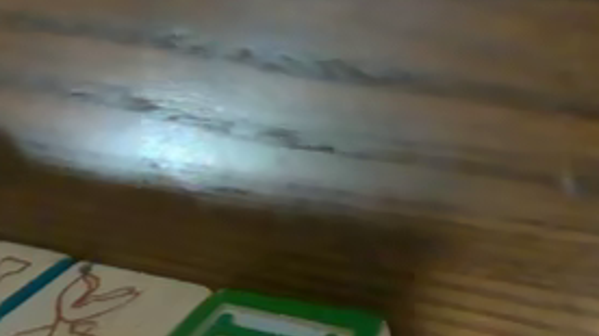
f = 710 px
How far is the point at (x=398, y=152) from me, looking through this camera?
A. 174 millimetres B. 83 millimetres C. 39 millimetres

B

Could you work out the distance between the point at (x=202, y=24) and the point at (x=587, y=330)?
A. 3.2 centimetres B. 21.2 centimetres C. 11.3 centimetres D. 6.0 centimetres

D

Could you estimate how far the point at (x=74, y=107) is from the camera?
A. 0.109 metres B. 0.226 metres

A

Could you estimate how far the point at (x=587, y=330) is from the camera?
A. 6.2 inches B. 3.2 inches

B

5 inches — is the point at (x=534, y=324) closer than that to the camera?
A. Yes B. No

A

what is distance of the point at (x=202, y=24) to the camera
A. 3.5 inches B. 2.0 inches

A

